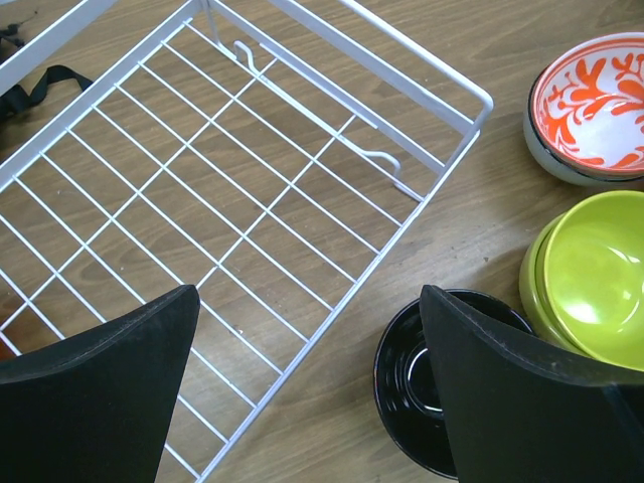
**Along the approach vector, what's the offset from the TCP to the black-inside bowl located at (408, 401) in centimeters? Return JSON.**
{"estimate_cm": 1.1}

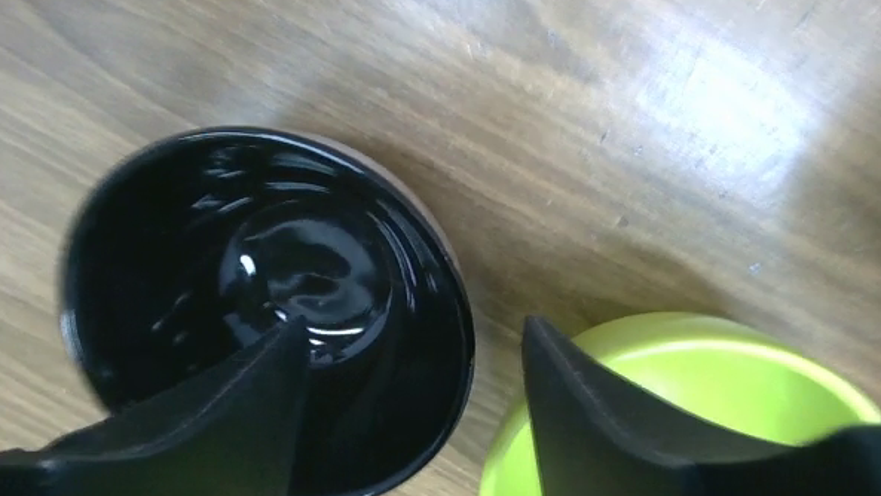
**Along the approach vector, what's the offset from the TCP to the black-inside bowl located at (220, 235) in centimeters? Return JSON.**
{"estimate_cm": 4.4}

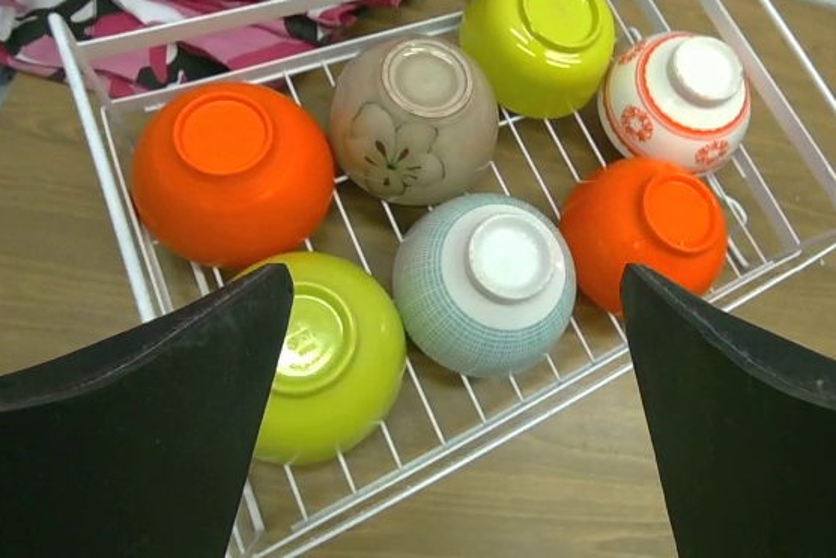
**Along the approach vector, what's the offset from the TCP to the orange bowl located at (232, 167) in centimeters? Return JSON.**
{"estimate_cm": 12.3}

